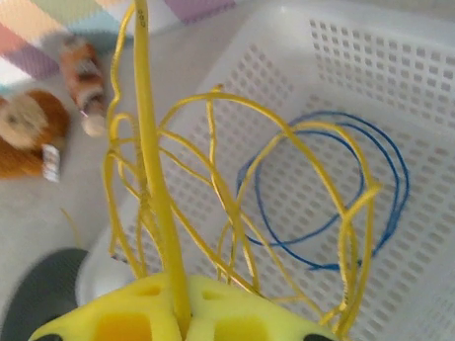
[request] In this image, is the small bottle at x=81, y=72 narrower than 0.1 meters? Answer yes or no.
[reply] Yes
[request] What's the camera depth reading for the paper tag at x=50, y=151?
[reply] Approximately 0.610 meters
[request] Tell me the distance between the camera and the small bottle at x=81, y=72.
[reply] Approximately 0.588 meters
